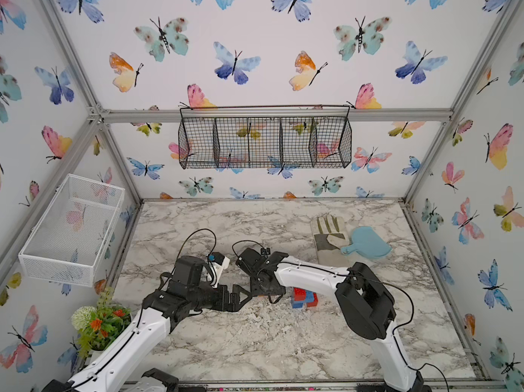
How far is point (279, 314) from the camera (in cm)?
91.0
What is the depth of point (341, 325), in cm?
88.8
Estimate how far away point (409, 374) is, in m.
0.63
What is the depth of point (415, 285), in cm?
98.0
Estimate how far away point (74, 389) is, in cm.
41.4
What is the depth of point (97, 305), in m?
0.78
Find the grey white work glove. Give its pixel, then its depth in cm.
(335, 228), 112.3 cm
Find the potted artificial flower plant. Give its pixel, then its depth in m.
(97, 326), 0.691 m
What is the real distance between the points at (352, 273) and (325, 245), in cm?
50.3
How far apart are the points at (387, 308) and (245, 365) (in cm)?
45.2
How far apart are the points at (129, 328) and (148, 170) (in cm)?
78.4
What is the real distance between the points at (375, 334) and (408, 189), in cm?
88.6
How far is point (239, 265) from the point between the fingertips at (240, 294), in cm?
8.5
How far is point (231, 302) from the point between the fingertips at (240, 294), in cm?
9.6
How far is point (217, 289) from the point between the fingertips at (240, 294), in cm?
10.4
